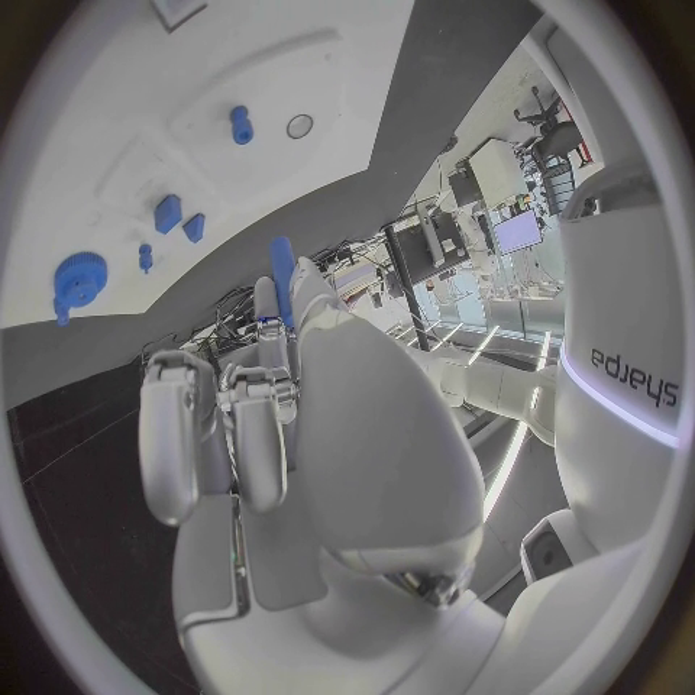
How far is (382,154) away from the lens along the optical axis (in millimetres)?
202

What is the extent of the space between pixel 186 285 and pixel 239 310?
27.6 cm

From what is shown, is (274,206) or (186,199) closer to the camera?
(186,199)

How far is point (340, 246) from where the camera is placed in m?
0.515

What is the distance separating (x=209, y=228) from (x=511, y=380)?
56.1cm

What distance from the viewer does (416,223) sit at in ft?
4.033

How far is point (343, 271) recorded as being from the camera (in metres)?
0.806

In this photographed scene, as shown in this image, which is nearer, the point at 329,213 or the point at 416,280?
the point at 329,213

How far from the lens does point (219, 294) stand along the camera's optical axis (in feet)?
1.287

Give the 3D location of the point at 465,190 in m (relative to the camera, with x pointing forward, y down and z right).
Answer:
(1.724, -1.471, 1.455)

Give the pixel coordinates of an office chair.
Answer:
(548,109)

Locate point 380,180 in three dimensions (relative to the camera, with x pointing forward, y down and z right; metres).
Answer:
(0.263, -0.213, 0.062)

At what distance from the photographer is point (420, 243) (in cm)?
120.1

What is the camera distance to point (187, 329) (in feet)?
1.529

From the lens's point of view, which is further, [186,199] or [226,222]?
[226,222]

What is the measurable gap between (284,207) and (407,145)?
0.178 meters

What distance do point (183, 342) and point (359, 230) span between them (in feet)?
2.146

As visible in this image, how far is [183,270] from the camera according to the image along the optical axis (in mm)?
215
